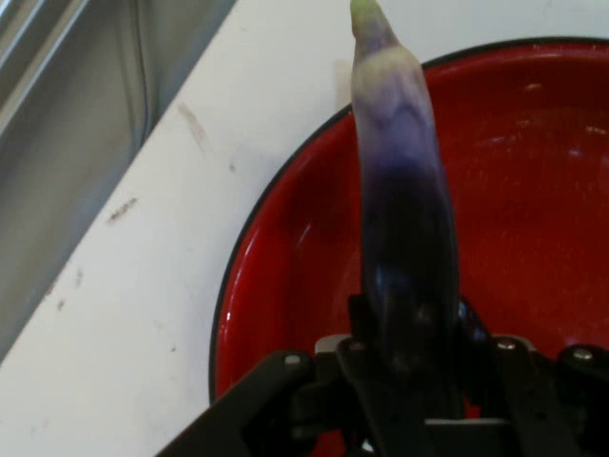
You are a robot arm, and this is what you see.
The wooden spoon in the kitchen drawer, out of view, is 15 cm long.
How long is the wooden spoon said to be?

15 cm

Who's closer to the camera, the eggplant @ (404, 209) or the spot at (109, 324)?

the eggplant @ (404, 209)

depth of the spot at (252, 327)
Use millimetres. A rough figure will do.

252 mm

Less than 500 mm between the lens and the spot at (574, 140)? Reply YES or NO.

YES

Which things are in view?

An eggplant, a red dish with a dark rim, a black gripper and a white surface.

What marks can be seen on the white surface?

The white surface has a few small brownish scuffs and dark specks.

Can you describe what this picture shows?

A black gripper holds a dark purple eggplant over a red dish with a dark rim on a white surface.

